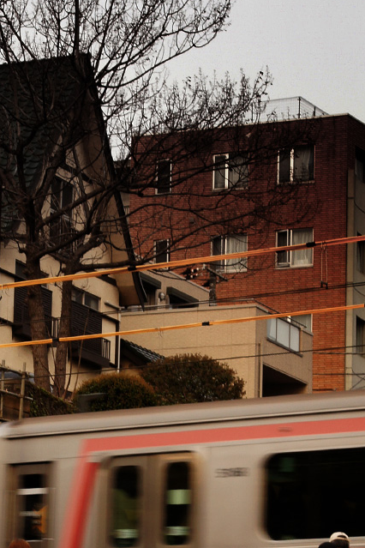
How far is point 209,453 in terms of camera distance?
49.5ft

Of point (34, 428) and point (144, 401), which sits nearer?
point (34, 428)

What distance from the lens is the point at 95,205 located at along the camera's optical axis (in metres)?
27.3

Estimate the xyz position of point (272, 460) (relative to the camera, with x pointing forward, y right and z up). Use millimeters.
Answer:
(14786, 997, -2068)

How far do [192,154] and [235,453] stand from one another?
1292cm

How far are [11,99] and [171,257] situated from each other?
61.3 ft

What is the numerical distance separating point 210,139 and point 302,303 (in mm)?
23448

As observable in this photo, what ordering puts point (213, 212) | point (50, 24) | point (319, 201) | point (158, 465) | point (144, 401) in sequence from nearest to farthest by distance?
point (158, 465), point (50, 24), point (144, 401), point (213, 212), point (319, 201)

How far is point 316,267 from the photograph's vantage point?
51.1 meters

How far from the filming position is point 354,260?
50.3 m

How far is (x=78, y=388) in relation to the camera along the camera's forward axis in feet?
109

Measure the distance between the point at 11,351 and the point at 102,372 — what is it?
611 cm

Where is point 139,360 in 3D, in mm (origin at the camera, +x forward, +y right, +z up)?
(40474, -1312, -2620)

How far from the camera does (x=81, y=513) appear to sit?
51.3 ft

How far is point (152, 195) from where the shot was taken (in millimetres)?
27465

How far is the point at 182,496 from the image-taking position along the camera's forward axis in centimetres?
1514

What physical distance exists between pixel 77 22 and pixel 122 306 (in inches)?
547

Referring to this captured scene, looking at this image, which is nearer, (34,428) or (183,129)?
(34,428)

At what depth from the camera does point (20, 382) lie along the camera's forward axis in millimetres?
26692

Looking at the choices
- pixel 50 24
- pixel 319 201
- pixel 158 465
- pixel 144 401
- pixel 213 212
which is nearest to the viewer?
pixel 158 465

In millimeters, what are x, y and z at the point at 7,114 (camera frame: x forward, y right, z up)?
(28243, -3651, 3312)

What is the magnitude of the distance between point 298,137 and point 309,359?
19.8 metres
